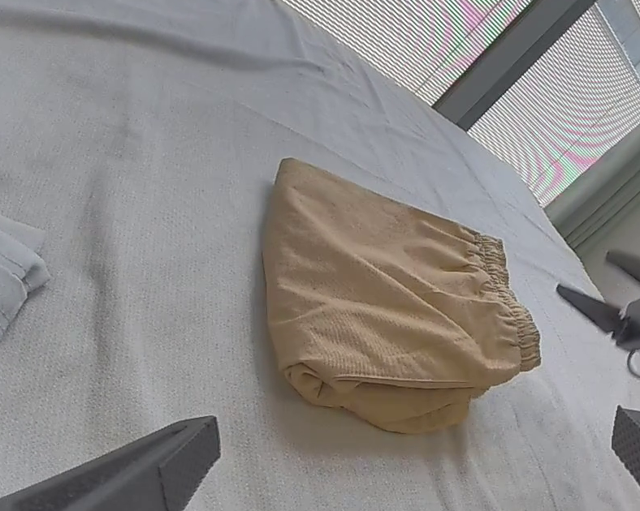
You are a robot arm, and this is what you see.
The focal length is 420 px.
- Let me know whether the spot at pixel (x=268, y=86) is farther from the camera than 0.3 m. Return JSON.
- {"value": true}
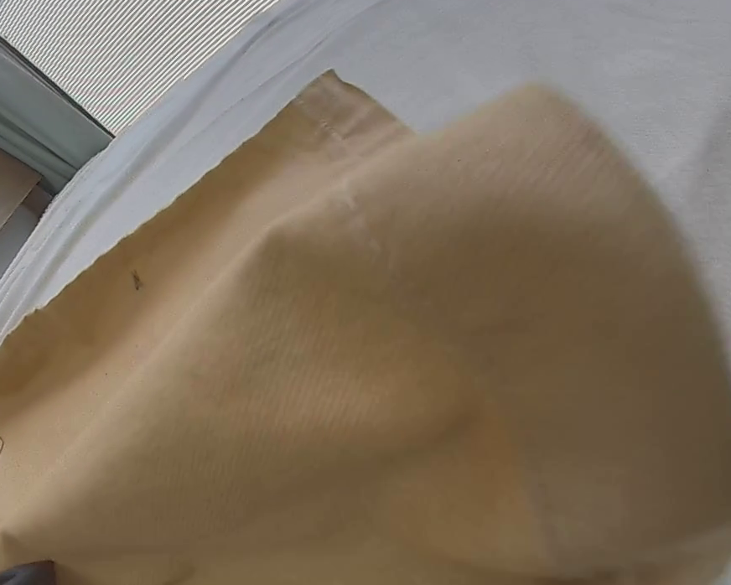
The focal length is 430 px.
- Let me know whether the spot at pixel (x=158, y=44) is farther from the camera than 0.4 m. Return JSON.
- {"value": true}
